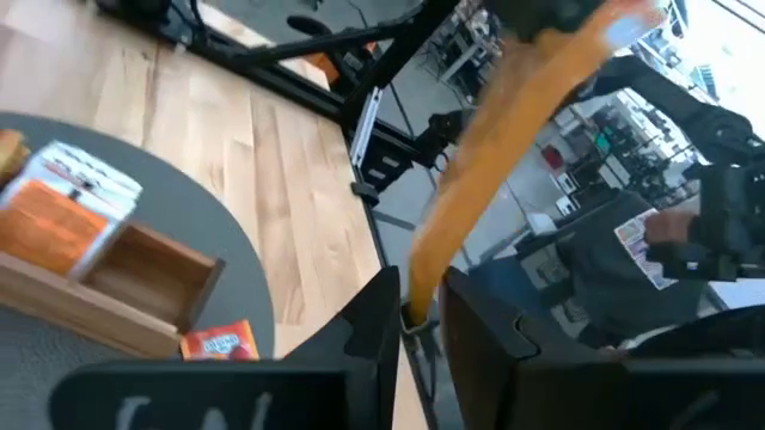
Q: Would a 10 cm advance along the gripper axis move the fingertips beyond the level of the wooden tray at pixel (169, 280)? Write 1 for yes and 0 for no.
A: 0
Q: On which side of the wooden tray at pixel (169, 280) do the gripper's jaws appear in the photo, left or right?
A: Right
Q: To narrow the gripper's gap from the large orange sachet at pixel (224, 342), is a move to the left or to the right needed?
A: Left
Q: Based on this camera view, which vertical direction (up or down) moves the gripper away from the large orange sachet at pixel (224, 342)?
A: Up
